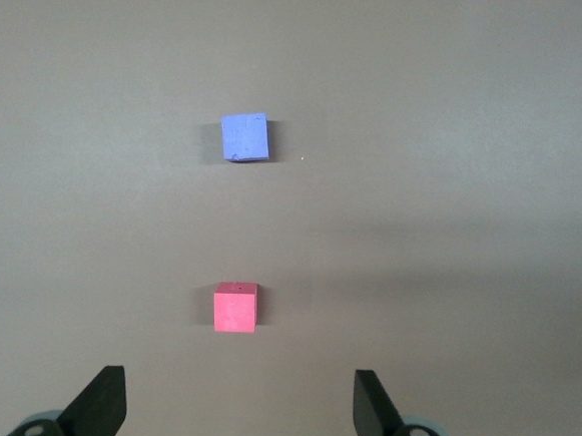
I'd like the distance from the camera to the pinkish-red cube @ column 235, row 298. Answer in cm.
approximately 56.3 centimeters

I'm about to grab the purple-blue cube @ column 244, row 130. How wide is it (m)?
approximately 0.058 meters

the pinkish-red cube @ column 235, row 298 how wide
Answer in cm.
approximately 6.0 centimeters

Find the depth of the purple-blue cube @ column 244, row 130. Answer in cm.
approximately 52.4 centimeters

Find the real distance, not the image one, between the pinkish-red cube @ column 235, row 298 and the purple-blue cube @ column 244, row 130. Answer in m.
approximately 0.235 meters

